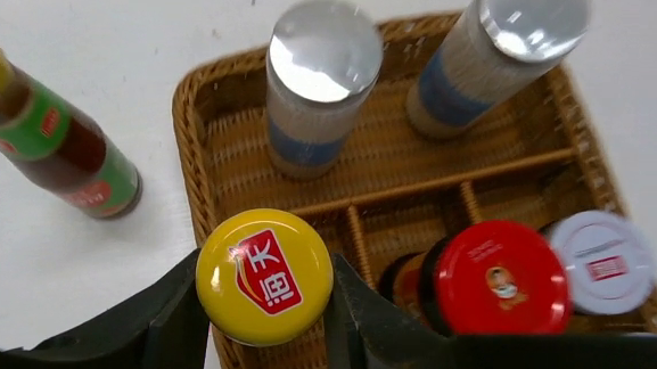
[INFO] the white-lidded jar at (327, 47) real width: 5.1 cm
